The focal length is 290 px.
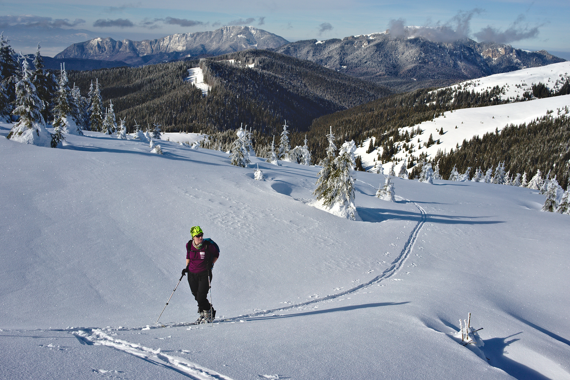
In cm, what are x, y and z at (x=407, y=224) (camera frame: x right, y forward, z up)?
(831, 1989, -232)

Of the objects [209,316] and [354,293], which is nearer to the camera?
[209,316]

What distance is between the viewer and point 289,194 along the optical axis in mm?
21501

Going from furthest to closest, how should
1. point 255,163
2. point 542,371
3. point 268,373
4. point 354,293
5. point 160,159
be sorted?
point 255,163 > point 160,159 > point 354,293 > point 542,371 > point 268,373

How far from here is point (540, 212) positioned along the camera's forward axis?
28.7 metres

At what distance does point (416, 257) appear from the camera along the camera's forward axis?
14.7m

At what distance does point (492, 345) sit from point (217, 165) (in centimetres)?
2057

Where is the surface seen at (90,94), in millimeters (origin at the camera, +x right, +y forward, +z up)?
(-38558, 58086, 18940)

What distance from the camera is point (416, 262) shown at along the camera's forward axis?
1397cm

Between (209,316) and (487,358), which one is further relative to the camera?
(209,316)

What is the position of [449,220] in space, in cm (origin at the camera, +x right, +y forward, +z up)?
(1252, 2234, -233)

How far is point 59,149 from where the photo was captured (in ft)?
60.3

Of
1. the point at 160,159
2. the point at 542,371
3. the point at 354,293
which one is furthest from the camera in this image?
the point at 160,159

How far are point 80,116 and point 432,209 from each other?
48.7 metres

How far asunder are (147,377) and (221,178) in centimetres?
1640

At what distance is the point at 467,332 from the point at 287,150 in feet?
183

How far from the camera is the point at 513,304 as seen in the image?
9.80m

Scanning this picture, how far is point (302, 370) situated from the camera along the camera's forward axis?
4.32m

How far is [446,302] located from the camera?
28.1 feet

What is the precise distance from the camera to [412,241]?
1692 cm

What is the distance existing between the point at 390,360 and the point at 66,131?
40414 millimetres

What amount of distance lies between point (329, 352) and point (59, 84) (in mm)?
47611

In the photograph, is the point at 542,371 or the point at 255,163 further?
the point at 255,163
